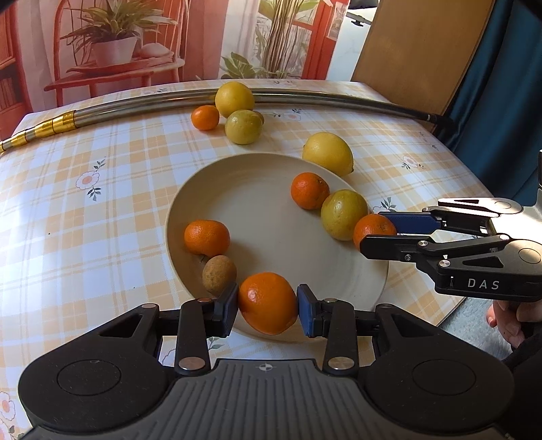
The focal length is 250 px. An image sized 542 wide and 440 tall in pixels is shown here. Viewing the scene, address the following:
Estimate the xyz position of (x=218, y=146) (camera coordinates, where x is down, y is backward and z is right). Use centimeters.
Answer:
(-10.6, -30.9, -6.1)

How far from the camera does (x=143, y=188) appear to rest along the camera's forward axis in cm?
24.6

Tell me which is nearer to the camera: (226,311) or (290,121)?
(226,311)

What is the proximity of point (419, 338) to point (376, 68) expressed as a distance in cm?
80.9

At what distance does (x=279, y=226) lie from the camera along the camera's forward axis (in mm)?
240

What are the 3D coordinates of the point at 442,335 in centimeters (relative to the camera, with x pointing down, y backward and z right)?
(3.5, -6.2, 5.7)

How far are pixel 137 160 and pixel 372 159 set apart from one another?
333mm

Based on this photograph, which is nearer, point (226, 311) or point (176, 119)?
point (226, 311)

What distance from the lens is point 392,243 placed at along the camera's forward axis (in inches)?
6.38

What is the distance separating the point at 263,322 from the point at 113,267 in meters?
0.14

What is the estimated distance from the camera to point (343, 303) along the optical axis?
102 millimetres

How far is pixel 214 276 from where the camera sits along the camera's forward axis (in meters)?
0.17

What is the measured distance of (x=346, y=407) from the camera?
0.04 metres

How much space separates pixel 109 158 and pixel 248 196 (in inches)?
7.31

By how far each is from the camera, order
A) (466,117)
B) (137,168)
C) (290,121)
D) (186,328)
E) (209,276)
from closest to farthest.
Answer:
(186,328)
(209,276)
(137,168)
(290,121)
(466,117)

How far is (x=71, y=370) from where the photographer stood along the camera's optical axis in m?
0.04

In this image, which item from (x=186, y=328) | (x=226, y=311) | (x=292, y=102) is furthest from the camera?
(x=292, y=102)

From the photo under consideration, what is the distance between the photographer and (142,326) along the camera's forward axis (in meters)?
0.08

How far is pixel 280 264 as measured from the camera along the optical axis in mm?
216

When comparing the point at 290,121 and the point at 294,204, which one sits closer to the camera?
the point at 294,204

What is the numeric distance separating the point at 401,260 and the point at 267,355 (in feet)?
0.39

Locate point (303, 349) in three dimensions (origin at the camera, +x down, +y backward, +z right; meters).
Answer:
(0.093, -0.178, 0.029)

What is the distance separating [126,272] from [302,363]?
0.591ft
